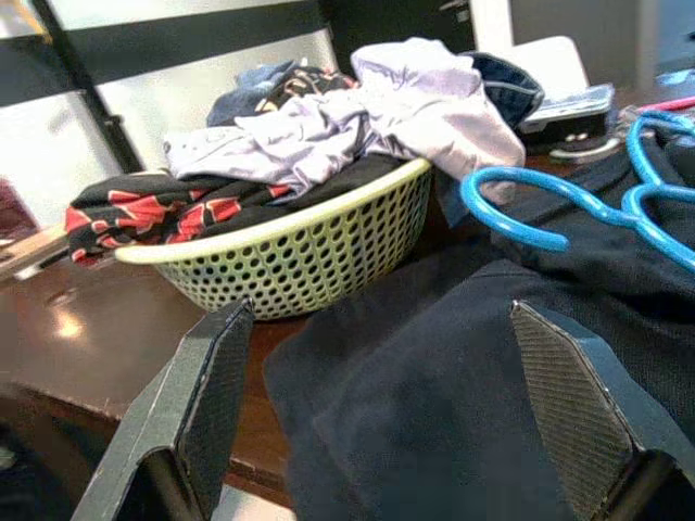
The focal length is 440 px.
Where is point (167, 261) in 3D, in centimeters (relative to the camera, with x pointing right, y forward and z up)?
(-11.0, 26.6, -0.2)

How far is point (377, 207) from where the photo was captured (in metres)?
0.294

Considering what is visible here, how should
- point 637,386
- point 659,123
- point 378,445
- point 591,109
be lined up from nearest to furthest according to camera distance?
point 637,386 → point 378,445 → point 659,123 → point 591,109

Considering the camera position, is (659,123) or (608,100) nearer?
(659,123)

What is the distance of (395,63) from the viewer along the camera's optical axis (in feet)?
1.129

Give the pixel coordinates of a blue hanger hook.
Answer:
[519,231]

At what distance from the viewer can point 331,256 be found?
294 mm

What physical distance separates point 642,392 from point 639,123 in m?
0.251

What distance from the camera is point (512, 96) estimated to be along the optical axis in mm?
362

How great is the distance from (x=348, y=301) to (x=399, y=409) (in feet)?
0.415

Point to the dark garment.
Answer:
[457, 369]

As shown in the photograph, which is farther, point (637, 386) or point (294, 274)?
point (294, 274)

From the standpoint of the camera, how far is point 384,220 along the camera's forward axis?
0.306 metres

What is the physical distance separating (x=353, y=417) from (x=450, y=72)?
0.784 ft

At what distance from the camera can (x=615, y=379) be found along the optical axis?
0.076 m

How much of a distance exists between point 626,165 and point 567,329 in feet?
0.665

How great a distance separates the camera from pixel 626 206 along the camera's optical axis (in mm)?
174

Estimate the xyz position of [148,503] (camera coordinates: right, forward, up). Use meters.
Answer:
(-0.029, 0.064, -0.036)

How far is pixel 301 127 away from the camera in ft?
1.072
